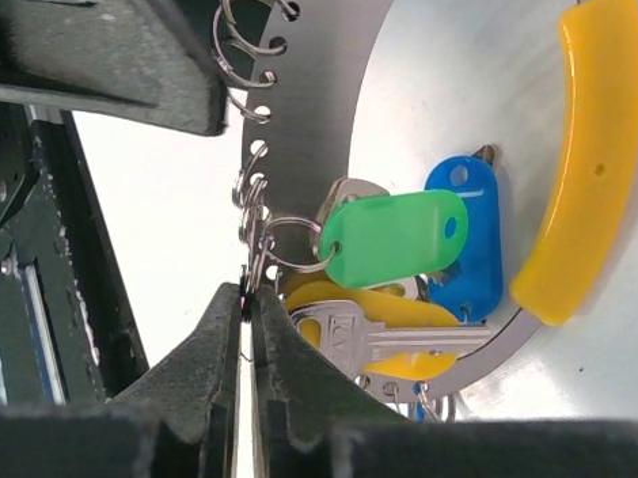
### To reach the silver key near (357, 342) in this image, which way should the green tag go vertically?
down

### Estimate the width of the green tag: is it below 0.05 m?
yes

